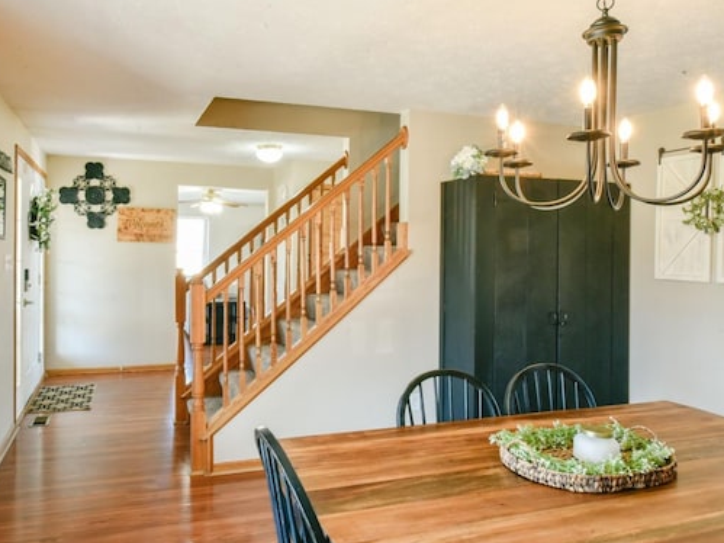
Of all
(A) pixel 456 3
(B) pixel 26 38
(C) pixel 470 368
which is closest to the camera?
(A) pixel 456 3

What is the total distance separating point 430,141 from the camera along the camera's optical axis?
430 centimetres

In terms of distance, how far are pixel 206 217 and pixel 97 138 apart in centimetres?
624

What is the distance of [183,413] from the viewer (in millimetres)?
4921

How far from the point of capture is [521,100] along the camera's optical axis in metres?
3.97

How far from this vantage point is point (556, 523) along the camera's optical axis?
150 centimetres

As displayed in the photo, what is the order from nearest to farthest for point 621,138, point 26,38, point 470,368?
point 621,138, point 26,38, point 470,368

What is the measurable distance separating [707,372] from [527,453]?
9.03ft

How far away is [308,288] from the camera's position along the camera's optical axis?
484cm

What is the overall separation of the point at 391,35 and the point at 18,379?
13.6 feet

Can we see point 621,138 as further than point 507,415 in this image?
No

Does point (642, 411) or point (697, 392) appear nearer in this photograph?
point (642, 411)

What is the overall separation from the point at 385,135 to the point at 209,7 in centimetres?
297

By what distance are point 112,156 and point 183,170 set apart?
0.83m

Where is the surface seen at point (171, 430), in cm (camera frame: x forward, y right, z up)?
(466, -152, -127)

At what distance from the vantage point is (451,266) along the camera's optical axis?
165 inches

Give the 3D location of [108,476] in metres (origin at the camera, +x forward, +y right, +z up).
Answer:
(3.68, -1.60, -1.30)

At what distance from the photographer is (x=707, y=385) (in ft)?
12.9

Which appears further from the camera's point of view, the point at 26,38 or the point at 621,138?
the point at 26,38

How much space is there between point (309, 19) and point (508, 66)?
47.8 inches

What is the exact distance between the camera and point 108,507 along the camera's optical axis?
128 inches

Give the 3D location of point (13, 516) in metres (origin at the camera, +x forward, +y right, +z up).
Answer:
(3.12, -1.87, -1.32)

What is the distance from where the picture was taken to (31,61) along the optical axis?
3293mm
